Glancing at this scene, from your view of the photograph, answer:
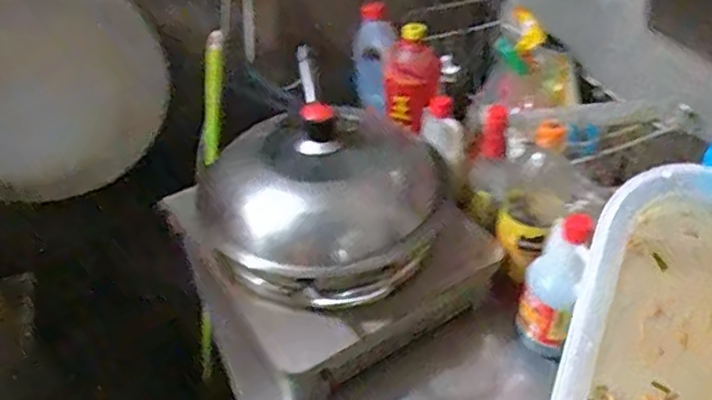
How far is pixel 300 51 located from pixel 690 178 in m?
0.83

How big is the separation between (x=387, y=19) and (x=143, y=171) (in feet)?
1.74

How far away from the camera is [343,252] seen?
0.77 metres

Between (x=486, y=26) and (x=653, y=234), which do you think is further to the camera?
(x=486, y=26)

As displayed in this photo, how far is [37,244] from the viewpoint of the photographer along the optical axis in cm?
111.9

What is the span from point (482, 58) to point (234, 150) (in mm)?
608

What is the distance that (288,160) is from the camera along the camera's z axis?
0.81 meters

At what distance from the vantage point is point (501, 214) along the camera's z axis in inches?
33.22

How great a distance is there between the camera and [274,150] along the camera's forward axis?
83.2 cm

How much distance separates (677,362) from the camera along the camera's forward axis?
41.8 cm

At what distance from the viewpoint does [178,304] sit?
90.6cm

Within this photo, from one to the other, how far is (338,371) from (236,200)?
27.2cm

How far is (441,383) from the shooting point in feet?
2.62

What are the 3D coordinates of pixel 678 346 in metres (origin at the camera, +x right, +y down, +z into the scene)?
(0.220, 0.100, 0.419)

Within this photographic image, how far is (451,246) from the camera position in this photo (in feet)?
2.75

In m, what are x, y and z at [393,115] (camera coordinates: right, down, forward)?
(0.059, -0.133, 0.970)

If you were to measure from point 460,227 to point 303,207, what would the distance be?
0.725ft

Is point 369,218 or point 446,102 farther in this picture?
point 446,102

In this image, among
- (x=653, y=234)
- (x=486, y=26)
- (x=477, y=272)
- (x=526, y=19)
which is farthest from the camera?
(x=486, y=26)

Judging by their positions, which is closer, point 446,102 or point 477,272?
point 477,272

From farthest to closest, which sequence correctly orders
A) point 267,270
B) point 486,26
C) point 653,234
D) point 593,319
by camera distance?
point 486,26
point 267,270
point 653,234
point 593,319

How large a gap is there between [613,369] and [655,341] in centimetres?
3.5

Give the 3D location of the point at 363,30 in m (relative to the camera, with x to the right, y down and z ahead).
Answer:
(0.014, -0.314, 1.133)
